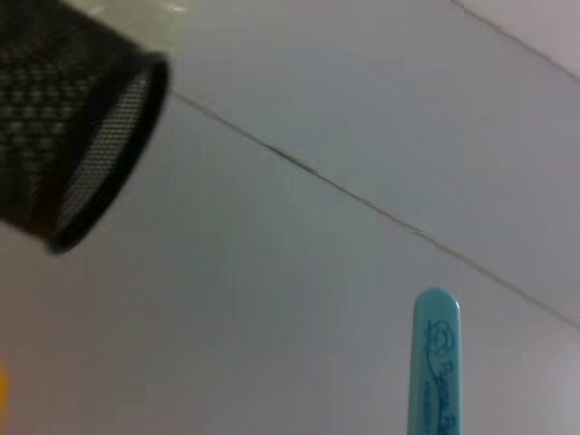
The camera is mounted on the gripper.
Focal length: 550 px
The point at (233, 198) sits 444 millimeters from the camera.
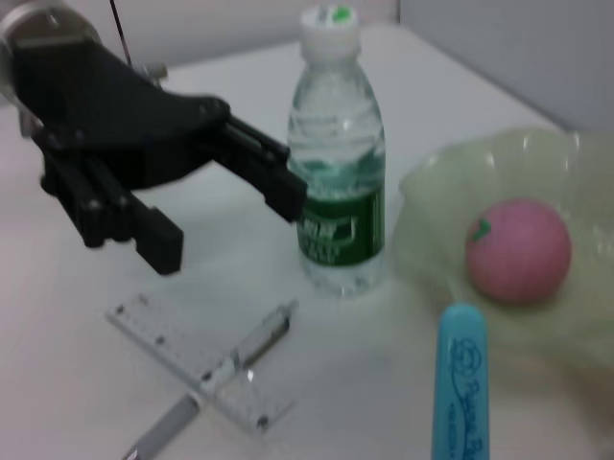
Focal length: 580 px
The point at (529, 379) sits 336 millimeters from the camera.
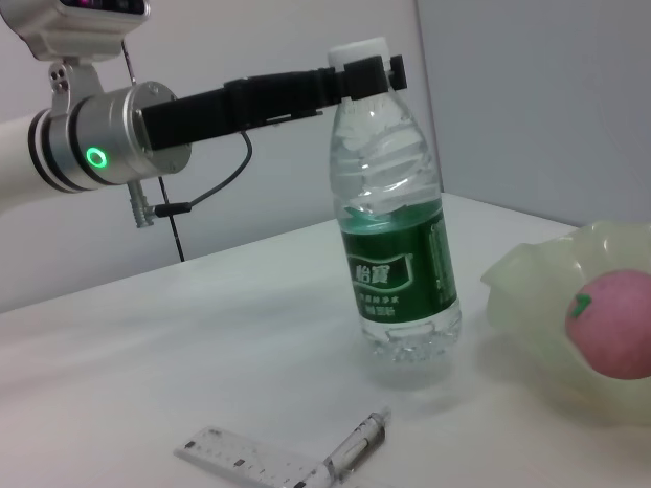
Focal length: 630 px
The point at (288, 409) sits 405 millimeters from the camera.
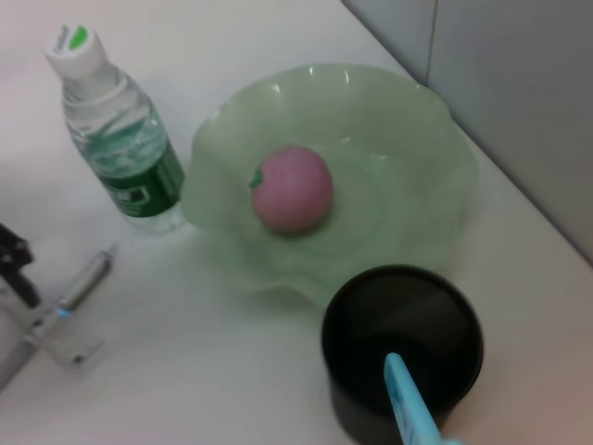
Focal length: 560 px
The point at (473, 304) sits 406 millimeters from the camera.
